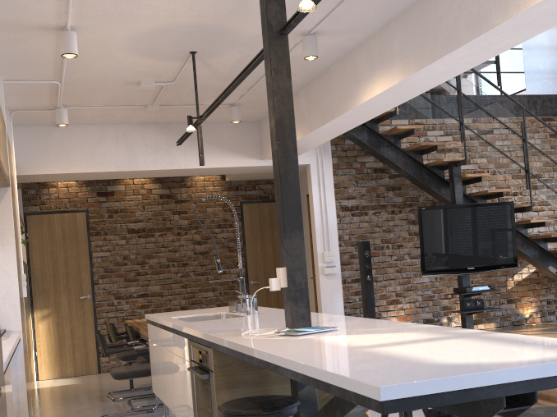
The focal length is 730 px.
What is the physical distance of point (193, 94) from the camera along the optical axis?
6890 mm

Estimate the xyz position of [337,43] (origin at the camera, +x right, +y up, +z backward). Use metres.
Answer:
(0.45, 1.26, -5.67)

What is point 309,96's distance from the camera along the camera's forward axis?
6846 mm

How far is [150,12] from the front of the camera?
4.68 m

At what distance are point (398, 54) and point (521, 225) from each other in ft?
14.1

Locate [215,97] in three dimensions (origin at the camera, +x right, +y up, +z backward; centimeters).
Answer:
(-60, 106, -706)

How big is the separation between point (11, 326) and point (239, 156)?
349cm

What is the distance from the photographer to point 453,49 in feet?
14.7

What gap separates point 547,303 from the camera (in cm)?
937

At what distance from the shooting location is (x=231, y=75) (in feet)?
20.8

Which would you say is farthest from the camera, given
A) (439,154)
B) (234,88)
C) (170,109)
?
(439,154)

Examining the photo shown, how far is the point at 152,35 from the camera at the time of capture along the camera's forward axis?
202 inches

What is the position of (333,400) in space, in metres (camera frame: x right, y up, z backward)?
(0.23, -0.79, -2.97)

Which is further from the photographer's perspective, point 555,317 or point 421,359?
point 555,317

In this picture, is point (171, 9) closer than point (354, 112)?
Yes

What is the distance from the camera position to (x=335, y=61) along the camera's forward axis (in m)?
6.15

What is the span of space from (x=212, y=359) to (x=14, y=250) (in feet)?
9.16

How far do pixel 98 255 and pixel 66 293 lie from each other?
0.64 m

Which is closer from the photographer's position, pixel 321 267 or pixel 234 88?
pixel 234 88

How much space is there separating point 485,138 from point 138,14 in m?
4.74

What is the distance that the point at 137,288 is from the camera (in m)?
9.53

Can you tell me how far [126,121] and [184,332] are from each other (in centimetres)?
414

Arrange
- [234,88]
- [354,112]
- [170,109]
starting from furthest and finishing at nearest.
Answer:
1. [170,109]
2. [354,112]
3. [234,88]
